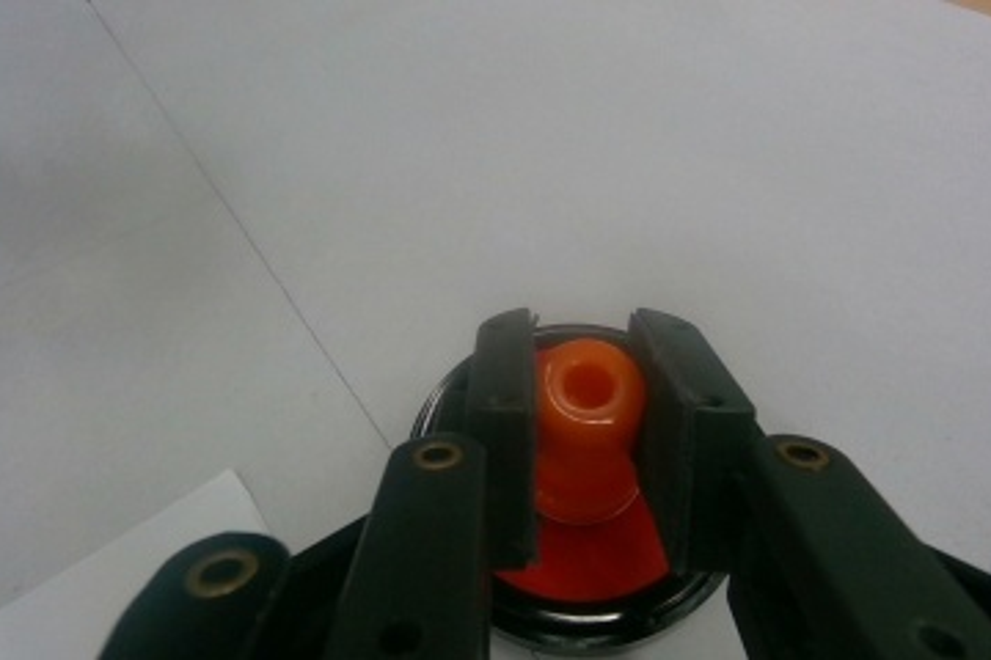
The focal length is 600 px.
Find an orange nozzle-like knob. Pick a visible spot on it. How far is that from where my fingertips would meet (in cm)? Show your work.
Where the fingertips would meet: pixel (577, 375), depth ~ 11.2 cm
Orange nozzle-like knob: pixel (590, 378), depth ~ 9.6 cm
Forward = object depth - fingertip depth = 9.6 - 11.2 = -1.6 cm
Right of the fingertips ~ 0.1 cm
Down from the fingertips ~ -0.1 cm
Distance = sqrt(forward**2 + right**2 + down**2) = sqrt((-1.6)**2 + 0.1**2 + (-0.1)**2) = 1.6 cm
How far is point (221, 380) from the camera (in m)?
0.15
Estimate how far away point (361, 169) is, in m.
0.20
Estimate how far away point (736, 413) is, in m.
0.07
